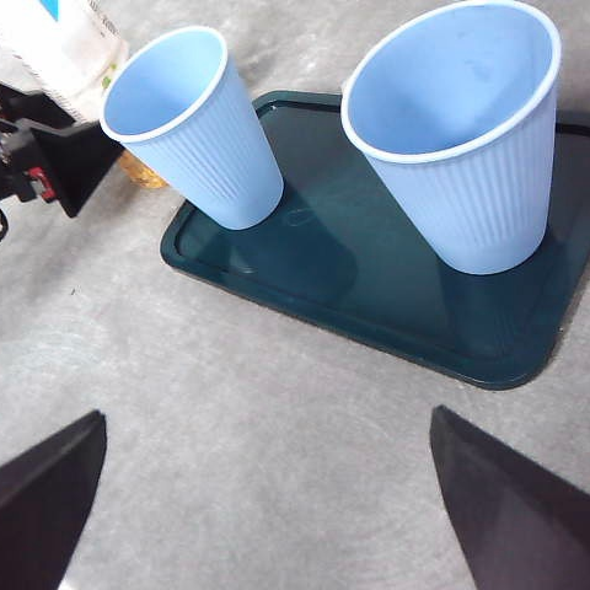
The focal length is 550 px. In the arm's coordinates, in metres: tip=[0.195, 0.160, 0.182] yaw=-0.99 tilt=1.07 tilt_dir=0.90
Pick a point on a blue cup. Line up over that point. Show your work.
Blue cup: pixel (229, 175)
Where the gripper would land: (453, 556)
Offset right in the image ≈ -0.077 m
Offset up in the image ≈ 0.204 m
Image right, in the arm's axes = (cos(yaw), sin(yaw)) = (cos(-0.99), sin(-0.99)) = (0.549, -0.836)
Image up, in the arm's axes = (-sin(yaw), cos(yaw)) = (0.836, 0.549)
Move = offset right × image right + offset up × image up = -0.077 × (0.549, -0.836) + 0.204 × (0.836, 0.549) = (0.128, 0.176) m
Target = tip + move = (0.195, 0.160) + (0.128, 0.176) = (0.323, 0.336) m
Length of the move = √(0.128² + 0.176²) = 0.218 m
Lined up before the move (within 0.02 m)? 0.218 ≥ 0.02, so no
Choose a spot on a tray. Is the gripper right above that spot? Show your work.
Tray: pixel (338, 258)
Where the gripper would land: (453, 556)
Offset right in the image ≈ -0.034 m
Offset up in the image ≈ 0.166 m
Image right, in the arm's axes = (cos(yaw), sin(yaw)) = (cos(-0.99), sin(-0.99)) = (0.549, -0.836)
Image up, in the arm's axes = (-sin(yaw), cos(yaw)) = (0.836, 0.549)
Move = offset right × image right + offset up × image up = -0.034 × (0.549, -0.836) + 0.166 × (0.836, 0.549) = (0.120, 0.120) m
Target = tip + move = (0.195, 0.160) + (0.120, 0.120) = (0.315, 0.280) m
Length of the move = √(0.120² + 0.120²) = 0.170 m
Lined up (within 0.02 m)? 0.170 ≥ 0.02, so no
